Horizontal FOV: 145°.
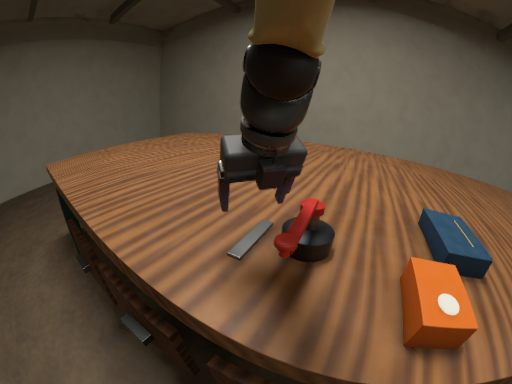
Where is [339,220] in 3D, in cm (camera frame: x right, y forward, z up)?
(20.6, 46.6, -7.0)

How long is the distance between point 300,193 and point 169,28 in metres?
7.057

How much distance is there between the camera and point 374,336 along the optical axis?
0.178 m

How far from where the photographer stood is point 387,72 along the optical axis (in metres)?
2.693

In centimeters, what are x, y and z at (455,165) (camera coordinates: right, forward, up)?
(385.9, 251.3, 51.3)

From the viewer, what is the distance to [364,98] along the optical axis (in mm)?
3093

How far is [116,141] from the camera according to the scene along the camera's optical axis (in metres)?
4.587

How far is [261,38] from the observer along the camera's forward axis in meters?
0.136

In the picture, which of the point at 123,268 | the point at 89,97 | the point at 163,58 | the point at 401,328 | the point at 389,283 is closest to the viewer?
the point at 401,328

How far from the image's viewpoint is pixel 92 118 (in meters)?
3.741

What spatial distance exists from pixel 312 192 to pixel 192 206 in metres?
0.373

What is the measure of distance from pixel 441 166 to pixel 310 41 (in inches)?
171.97

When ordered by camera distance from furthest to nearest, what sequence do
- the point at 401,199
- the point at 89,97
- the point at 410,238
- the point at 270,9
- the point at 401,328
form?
the point at 89,97
the point at 401,199
the point at 410,238
the point at 401,328
the point at 270,9

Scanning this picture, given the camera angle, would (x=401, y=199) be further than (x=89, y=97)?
No

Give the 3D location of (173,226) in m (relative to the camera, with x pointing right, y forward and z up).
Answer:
(-0.182, 0.416, -0.076)

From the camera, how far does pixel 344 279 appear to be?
0.282 m

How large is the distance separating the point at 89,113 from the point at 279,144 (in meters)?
5.787

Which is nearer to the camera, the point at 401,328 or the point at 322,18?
the point at 322,18

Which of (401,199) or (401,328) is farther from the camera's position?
(401,199)

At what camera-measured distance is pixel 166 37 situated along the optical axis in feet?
15.210

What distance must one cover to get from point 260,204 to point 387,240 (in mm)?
335

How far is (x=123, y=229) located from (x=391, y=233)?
62.6 centimetres

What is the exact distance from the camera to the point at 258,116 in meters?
0.199
